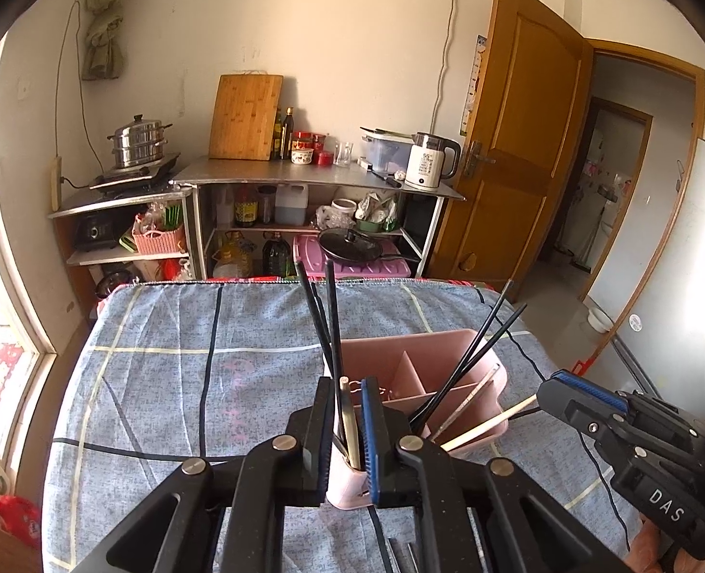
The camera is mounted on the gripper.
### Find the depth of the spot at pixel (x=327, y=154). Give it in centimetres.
Looks like 132.0 centimetres.

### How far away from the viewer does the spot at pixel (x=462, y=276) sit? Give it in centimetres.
It's 164.6 centimetres away.

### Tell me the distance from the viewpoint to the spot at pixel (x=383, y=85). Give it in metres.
It's roughly 1.261 metres from the lens.

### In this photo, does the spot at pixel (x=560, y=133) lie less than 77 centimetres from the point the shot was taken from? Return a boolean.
False

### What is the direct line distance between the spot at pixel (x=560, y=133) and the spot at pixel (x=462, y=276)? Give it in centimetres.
approx 107.2 centimetres

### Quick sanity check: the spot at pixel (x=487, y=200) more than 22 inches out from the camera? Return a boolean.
True

